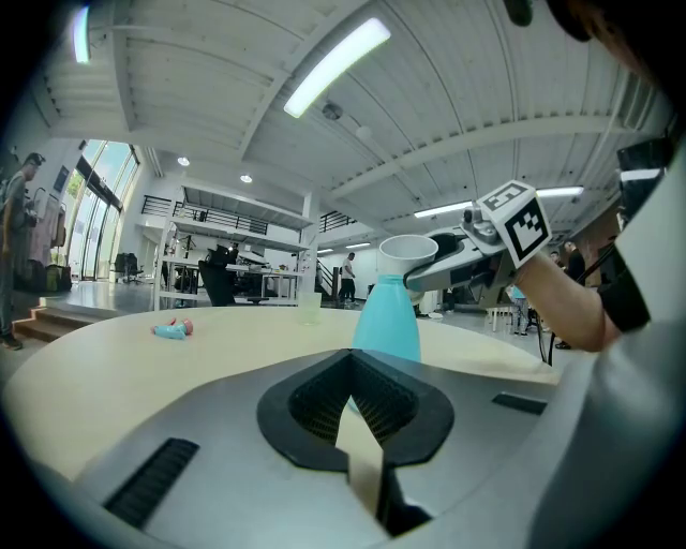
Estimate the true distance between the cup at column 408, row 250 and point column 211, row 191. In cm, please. 225.6 cm
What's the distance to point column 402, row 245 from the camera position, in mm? 238 mm
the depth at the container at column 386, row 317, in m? 0.149 m
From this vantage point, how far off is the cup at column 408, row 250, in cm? 23.8 cm
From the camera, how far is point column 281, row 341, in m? 0.314 m
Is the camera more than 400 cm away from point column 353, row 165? No
